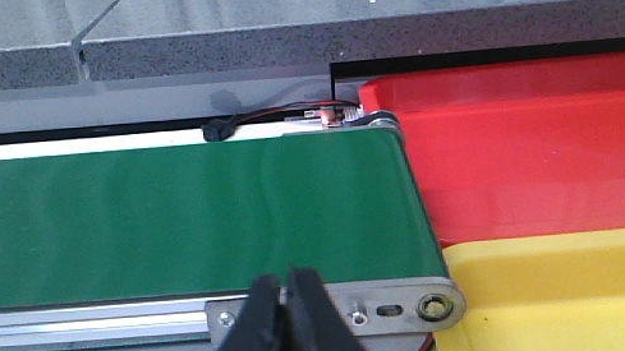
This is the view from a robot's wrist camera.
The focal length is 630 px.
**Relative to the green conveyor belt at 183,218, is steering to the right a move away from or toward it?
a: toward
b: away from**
b

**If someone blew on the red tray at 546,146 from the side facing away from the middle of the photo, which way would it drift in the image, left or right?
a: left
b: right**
a

